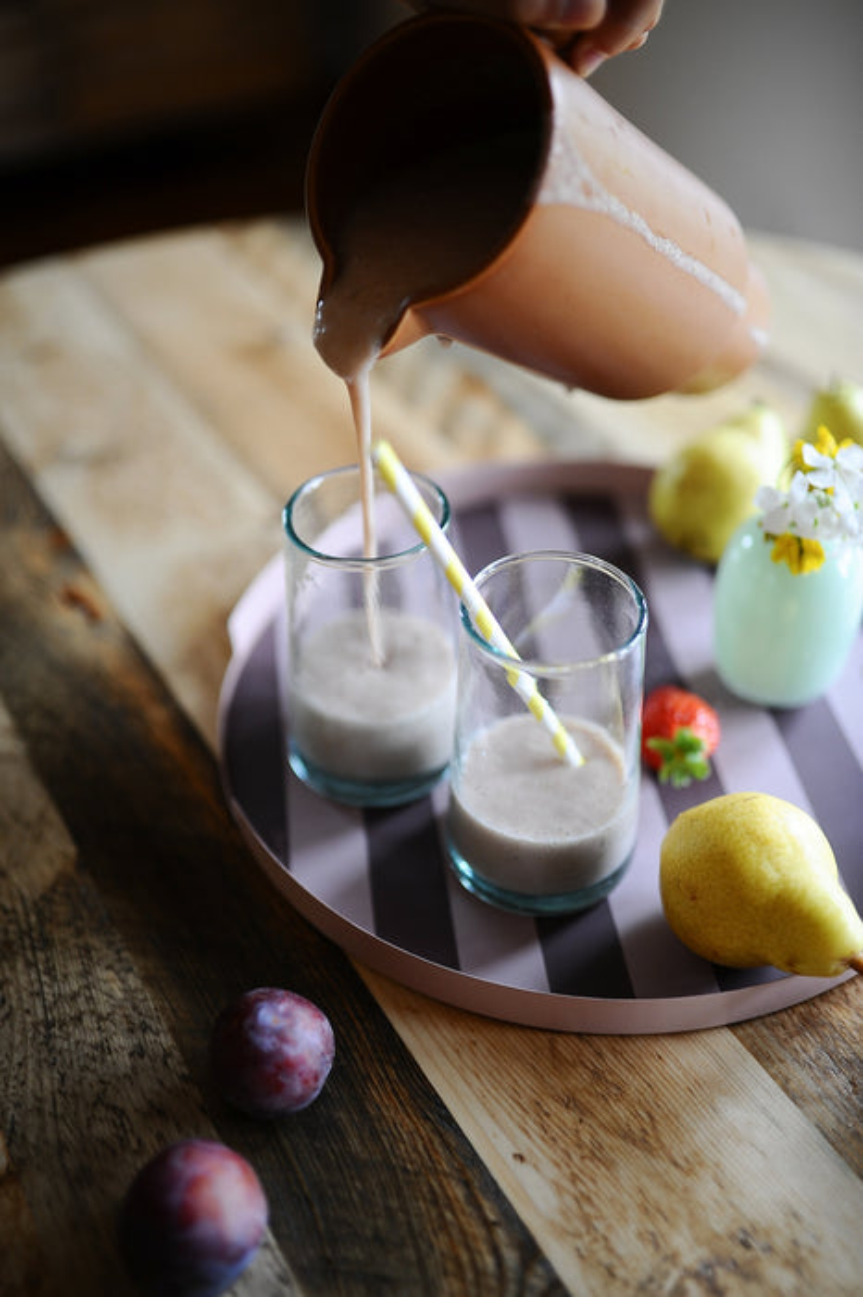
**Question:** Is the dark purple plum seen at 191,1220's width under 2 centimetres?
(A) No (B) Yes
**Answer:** A

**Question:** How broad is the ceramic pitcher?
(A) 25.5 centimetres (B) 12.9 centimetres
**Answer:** B

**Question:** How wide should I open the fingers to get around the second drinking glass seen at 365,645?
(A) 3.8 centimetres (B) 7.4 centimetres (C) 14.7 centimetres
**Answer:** B

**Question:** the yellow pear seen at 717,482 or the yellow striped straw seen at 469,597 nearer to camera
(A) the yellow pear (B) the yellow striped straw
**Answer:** B

